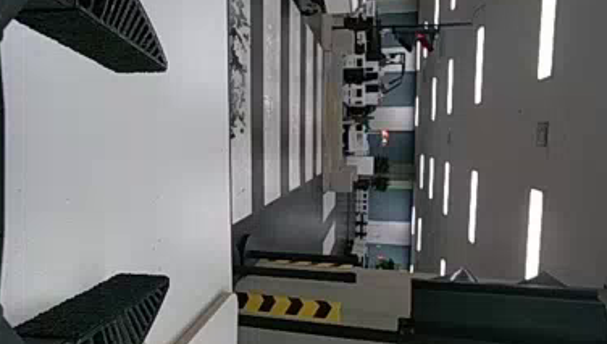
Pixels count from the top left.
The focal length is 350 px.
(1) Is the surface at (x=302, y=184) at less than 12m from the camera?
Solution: Yes
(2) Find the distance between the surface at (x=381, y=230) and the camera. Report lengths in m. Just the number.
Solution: 12.29
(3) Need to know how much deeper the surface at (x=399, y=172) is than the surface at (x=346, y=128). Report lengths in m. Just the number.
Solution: 2.85
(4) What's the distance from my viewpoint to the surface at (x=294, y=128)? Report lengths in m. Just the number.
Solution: 4.32
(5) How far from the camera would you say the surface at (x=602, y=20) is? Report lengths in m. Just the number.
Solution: 2.74
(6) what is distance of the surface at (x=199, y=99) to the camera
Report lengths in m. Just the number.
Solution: 0.51
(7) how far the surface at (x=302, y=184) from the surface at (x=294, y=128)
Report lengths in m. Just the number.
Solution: 0.94
